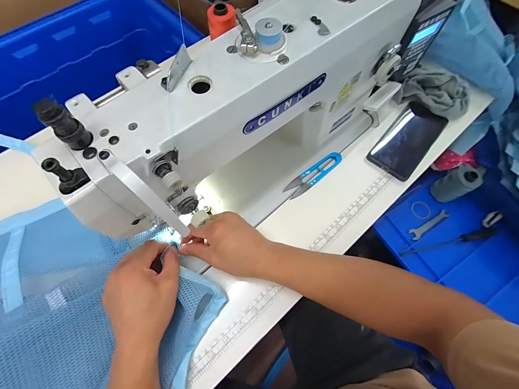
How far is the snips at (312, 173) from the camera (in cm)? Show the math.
Edges: (289, 198), (341, 158)
Physical size ~ 11.3 cm
Apparent size = sqrt((341 - 289)**2 + (198 - 158)**2) = 66 px
Focal length ~ 250 px
Depth = focal length * physical size / apparent size = 250 * 11.3 / 66 = 42.8 cm
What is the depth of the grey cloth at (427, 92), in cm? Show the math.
Edges: (402, 83), (468, 104)
Physical size ~ 12.8 cm
Apparent size = sqrt((468 - 402)**2 + (104 - 83)**2) = 69 px
Depth = focal length * physical size / apparent size = 250 * 12.8 / 69 = 46.4 cm
